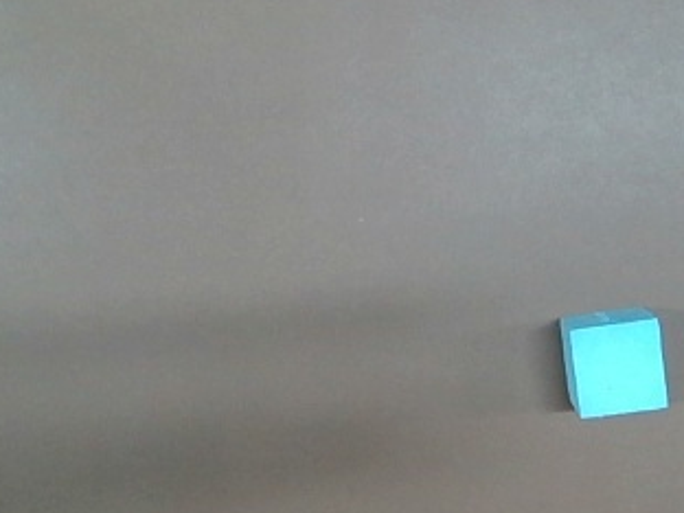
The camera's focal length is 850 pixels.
- If you read the photo like a line of Hebrew text, does the light blue cube at (612, 351) come before or after the middle?
= before
- Facing the same way as the lens, would the light blue cube at (612, 351) be off to your right or left?
= right
